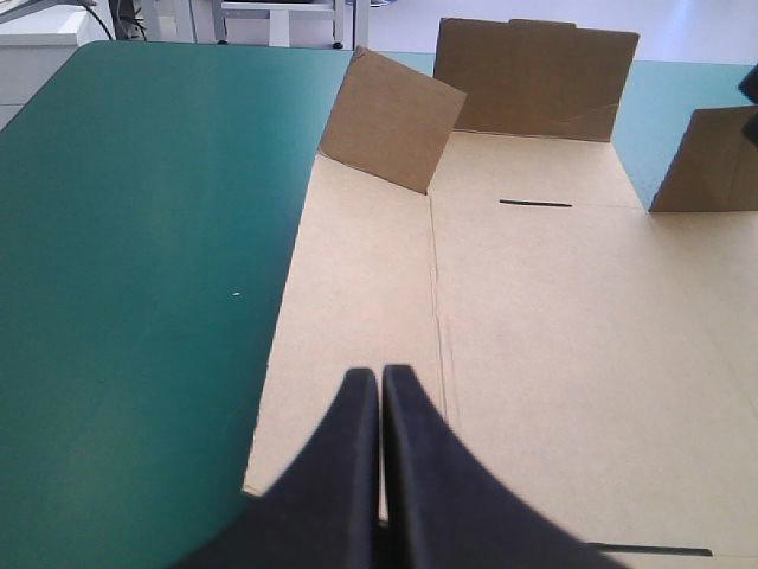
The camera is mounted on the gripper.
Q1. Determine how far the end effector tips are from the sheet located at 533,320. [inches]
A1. 11.2 inches

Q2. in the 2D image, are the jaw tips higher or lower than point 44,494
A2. higher

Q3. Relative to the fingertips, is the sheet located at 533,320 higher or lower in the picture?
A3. higher

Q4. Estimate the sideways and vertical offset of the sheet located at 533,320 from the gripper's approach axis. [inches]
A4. right by 4.1 inches, then down by 4.1 inches

